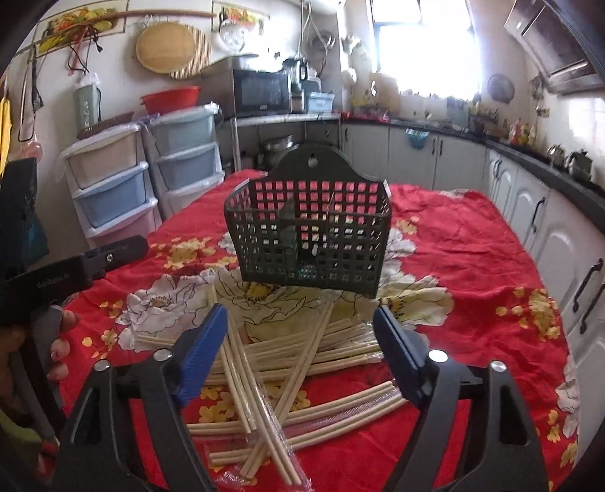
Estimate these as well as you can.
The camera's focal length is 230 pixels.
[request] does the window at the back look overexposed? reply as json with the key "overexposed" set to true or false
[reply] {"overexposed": true}
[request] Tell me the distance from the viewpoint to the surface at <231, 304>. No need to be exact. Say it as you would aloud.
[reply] ten inches
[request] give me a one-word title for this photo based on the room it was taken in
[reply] kitchen
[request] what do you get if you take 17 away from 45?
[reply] 28
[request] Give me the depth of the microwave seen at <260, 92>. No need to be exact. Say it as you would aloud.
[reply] forty inches
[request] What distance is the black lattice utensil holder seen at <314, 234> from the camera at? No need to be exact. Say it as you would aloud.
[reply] ten inches
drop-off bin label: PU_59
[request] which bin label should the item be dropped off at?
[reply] PU_59
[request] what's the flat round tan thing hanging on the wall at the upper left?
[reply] looks like a wooden cutting board
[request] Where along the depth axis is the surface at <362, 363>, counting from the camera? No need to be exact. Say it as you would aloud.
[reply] seven inches
